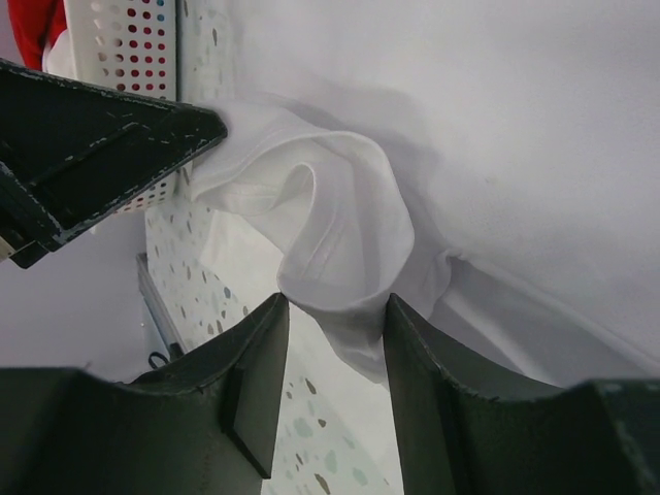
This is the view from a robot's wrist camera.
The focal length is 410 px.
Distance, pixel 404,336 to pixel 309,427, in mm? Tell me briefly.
The distance separating pixel 404,336 and pixel 309,427 is roughly 220 mm.
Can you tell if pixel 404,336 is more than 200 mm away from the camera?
No.
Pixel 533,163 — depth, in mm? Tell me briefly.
Pixel 533,163 has a depth from the camera of 129 mm.
